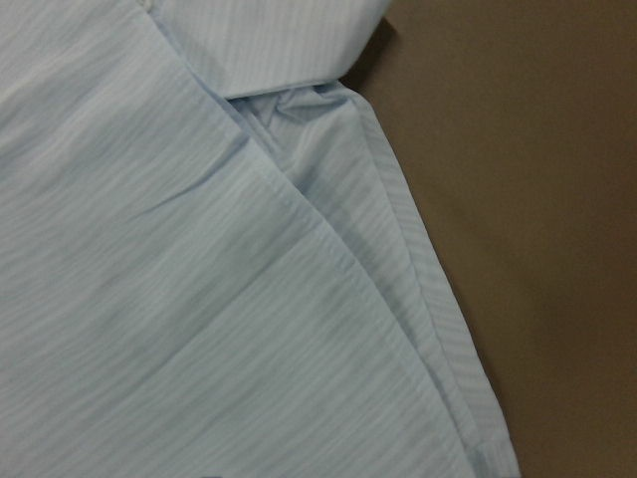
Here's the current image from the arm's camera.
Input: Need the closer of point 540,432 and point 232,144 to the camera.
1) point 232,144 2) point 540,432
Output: 2)
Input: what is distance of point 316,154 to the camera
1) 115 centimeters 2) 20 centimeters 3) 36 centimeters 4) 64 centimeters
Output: 2)
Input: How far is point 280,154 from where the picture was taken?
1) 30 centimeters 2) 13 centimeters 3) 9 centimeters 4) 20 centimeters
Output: 4)
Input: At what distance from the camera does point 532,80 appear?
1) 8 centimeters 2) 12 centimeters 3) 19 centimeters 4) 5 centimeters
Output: 3)
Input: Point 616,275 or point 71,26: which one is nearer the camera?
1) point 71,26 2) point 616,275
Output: 2)
